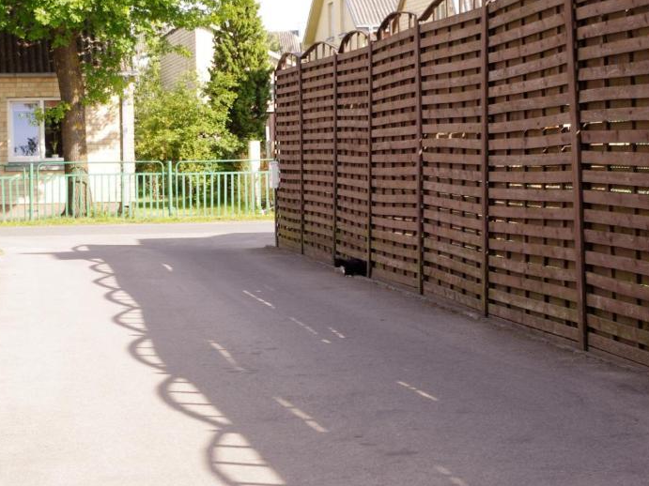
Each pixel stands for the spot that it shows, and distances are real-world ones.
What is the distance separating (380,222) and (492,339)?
14.9 feet

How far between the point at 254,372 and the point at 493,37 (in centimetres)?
372

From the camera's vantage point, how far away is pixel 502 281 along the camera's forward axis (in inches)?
416

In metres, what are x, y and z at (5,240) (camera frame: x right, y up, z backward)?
(-6.00, 0.05, -23.97)

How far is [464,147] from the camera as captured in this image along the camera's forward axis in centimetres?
1131

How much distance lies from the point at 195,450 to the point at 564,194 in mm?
3968

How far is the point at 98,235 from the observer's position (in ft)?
83.7

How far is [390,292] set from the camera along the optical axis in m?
13.5

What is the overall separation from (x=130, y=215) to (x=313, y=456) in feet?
85.6

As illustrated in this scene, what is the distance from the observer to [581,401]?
725cm

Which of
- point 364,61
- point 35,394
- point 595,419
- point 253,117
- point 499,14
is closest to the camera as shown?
point 595,419

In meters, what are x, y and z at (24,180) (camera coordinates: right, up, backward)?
(-7.00, 1.46, -29.78)

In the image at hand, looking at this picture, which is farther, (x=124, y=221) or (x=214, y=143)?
(x=214, y=143)

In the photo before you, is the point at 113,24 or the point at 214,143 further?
the point at 214,143

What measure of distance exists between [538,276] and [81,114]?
24.4 metres

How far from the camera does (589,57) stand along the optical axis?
8.58 meters

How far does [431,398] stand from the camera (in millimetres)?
7497

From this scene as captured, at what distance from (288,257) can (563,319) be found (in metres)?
9.40

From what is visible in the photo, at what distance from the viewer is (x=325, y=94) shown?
1672cm

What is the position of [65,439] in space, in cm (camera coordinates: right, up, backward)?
(-135, -102, -663)

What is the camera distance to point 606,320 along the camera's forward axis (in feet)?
28.3

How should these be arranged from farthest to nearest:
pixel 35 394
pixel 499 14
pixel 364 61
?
pixel 364 61 > pixel 499 14 > pixel 35 394

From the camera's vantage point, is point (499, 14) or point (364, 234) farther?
point (364, 234)
